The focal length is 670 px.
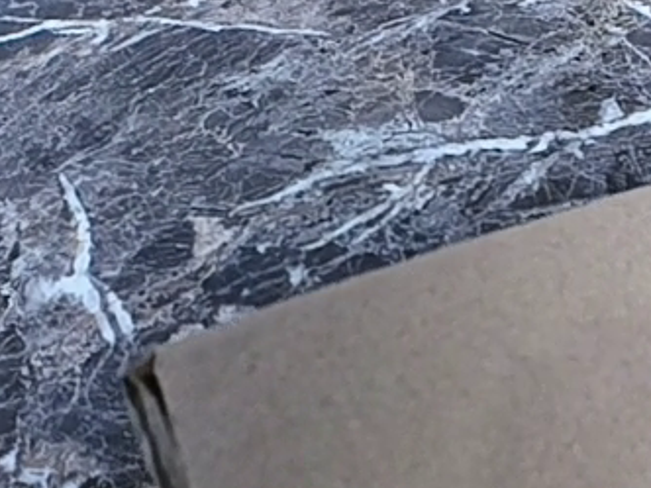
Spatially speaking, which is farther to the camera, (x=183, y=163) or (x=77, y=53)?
(x=77, y=53)

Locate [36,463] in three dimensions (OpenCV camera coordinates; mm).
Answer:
(-74, 53, 153)

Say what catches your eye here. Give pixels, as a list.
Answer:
- cardboard (595, 485)

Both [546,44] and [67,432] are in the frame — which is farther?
[546,44]

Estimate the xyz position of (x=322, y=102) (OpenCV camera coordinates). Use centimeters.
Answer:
(-0.1, -4.7, 22.0)

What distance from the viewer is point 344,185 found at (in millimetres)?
198

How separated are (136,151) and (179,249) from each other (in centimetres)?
4.6

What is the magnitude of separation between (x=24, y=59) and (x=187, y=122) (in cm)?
9.4

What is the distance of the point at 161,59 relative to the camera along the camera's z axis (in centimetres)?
24.2

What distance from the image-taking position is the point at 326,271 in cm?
18.0

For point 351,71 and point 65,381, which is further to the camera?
point 351,71

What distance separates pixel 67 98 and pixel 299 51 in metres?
0.087

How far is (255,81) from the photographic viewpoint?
23.0 centimetres

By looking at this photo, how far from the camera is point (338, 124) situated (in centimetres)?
21.4

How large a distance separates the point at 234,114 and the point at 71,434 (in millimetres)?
115

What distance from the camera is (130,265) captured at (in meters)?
0.186

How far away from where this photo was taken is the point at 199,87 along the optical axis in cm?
23.0

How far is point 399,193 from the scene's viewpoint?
0.638 feet
